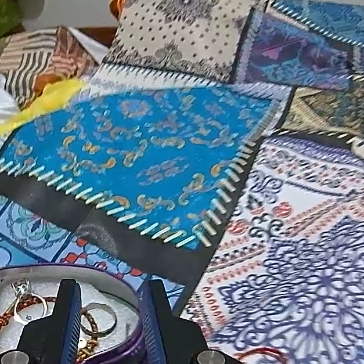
Question: Is the spot at (243, 261) at a shallower depth than the glossy purple-rimmed tray at (112, 358)? (yes/no)
Answer: no

Question: Determine whether the spot at (344, 182) is positioned at a distance of less than 0.12 metres from the camera. (yes/no)
Answer: no

Question: Does the spot at (272, 144) or the spot at (230, 216) sit farther from the camera?
Answer: spot at (272, 144)

Question: Please compute the straight-line distance between the spot at (62, 171) and the spot at (243, 261). Use meters. Number only.
Answer: 0.164

Question: Is it the case that the spot at (62, 171) is closer to the camera than the spot at (102, 4)? (yes/no)
Answer: yes

Question: The spot at (5, 325) is less than 0.4 metres from camera, true? (yes/no)
Answer: yes

Question: What's the 3D distance the spot at (230, 216) to the spot at (5, 325)? Use meters. Number only.
Answer: 0.173

